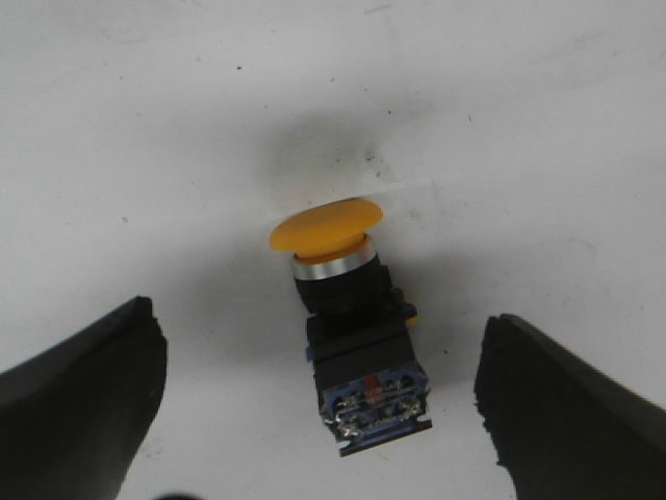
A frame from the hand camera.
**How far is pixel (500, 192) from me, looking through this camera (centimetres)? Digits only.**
18.9

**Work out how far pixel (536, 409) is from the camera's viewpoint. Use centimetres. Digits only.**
9.2

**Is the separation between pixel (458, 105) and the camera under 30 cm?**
Yes.

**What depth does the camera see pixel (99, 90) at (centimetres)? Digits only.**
17.2

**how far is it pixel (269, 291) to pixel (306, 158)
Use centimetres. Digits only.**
4.9

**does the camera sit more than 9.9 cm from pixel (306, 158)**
Yes.

